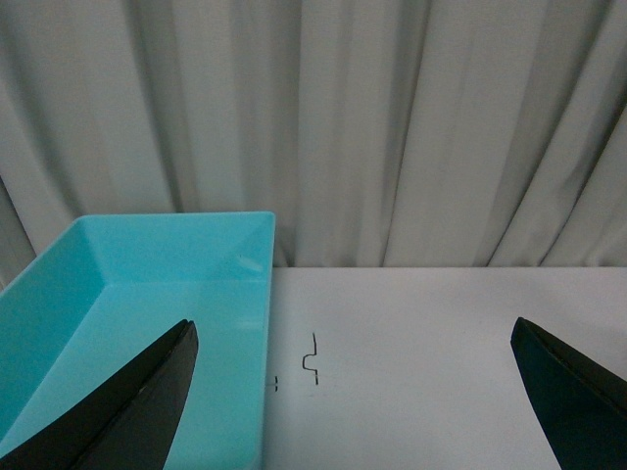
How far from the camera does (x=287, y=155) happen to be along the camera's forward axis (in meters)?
0.469

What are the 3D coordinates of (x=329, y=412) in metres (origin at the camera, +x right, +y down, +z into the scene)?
(0.016, 0.163, 0.369)

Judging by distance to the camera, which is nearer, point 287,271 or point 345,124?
point 345,124

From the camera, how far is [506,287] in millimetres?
535

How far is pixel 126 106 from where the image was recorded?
1.368 feet

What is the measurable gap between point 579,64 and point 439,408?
1.286 ft

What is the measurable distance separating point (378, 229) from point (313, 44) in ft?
0.789

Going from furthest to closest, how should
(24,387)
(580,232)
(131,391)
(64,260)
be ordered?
(580,232) → (64,260) → (24,387) → (131,391)

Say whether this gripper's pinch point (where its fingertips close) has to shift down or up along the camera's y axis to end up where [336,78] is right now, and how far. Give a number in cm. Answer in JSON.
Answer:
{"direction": "up", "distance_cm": 19.0}

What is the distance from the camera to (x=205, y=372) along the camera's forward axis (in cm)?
40.1

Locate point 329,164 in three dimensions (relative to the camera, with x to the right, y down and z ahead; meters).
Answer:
(0.019, -0.091, 0.462)

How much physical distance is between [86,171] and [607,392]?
1.741ft

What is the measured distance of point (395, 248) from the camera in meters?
0.542

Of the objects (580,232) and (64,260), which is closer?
(64,260)

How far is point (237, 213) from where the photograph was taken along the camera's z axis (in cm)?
47.4

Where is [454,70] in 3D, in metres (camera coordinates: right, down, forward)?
(0.144, -0.175, 0.398)

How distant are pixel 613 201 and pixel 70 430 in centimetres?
61.1

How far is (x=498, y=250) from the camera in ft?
1.823

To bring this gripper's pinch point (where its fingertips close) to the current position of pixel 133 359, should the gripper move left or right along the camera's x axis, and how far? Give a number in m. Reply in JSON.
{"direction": "left", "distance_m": 0.046}

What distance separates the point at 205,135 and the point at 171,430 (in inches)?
15.79

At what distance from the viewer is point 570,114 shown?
429mm

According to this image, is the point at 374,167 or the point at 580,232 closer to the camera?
the point at 374,167

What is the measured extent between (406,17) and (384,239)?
0.266 m

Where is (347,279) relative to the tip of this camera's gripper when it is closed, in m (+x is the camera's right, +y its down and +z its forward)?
(0.038, 0.032, 0.439)

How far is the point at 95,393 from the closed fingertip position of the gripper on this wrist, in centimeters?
5.8

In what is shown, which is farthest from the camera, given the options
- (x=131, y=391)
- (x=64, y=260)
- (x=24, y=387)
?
(x=64, y=260)

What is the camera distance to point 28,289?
1.277 feet
